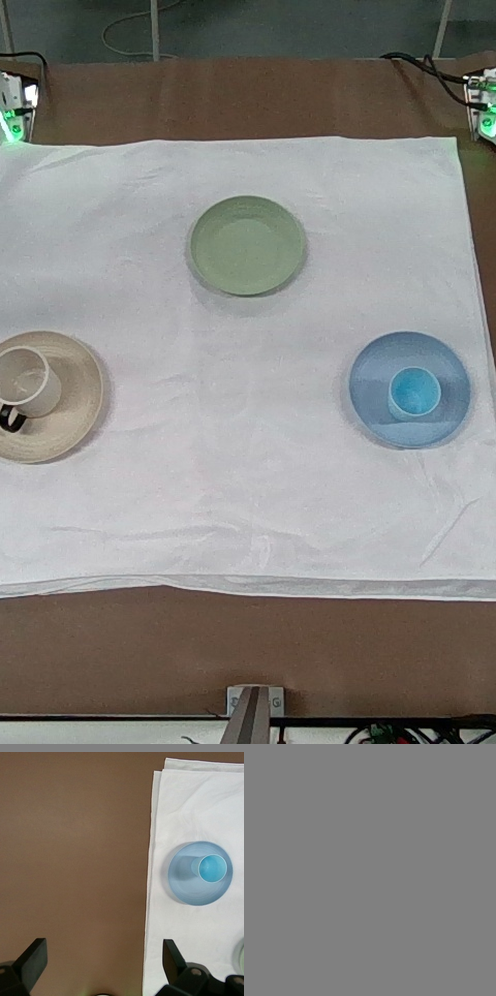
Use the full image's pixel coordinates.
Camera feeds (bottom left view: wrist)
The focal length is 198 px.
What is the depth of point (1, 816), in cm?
59.2
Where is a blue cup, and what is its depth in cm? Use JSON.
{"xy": [213, 868], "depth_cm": 55.5}
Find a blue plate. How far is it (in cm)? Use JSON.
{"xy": [184, 888], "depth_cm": 60.5}
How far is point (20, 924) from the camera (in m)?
0.642
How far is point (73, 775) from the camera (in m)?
0.570
